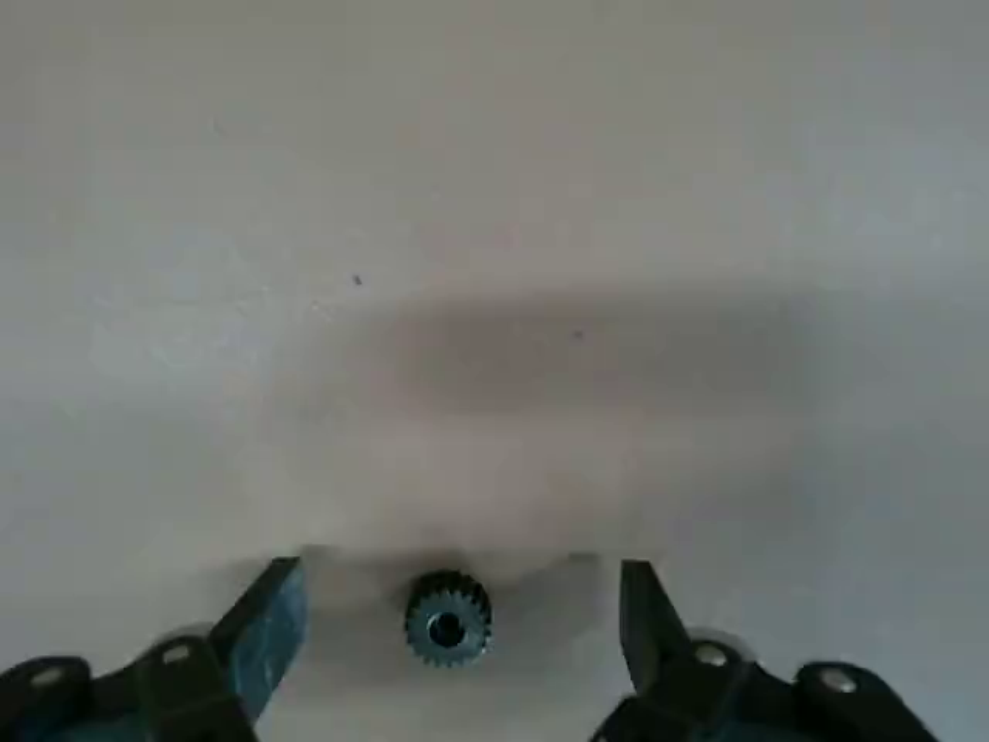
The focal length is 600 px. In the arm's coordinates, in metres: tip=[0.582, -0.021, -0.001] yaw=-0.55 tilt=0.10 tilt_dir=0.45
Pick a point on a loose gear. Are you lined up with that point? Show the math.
Loose gear: at (447, 619)
Where the gripper would land: (465, 573)
Gap right in the picture ≈ -0.005 m
Gap up in the picture ≈ -0.010 m
Picture right, in the arm's axes = (cos(yaw), sin(yaw)) = (cos(-0.55), sin(-0.55)) = (0.853, -0.523)
Picture up, in the arm's axes = (-sin(yaw), cos(yaw)) = (0.523, 0.853)
Move = gap right * picture right + gap up * picture up = -0.005 * (0.853, -0.523) + (-0.010) * (0.523, 0.853) = (-0.009, -0.006) m
New position = tip + move = (0.582, -0.021) + (-0.009, -0.006) = (0.573, -0.027) m
Distance to move = sqrt((-0.009)^2 + (-0.006)^2) = 0.011 m
Lined up (within 0.02 m)? 0.011 < 0.02, so yes
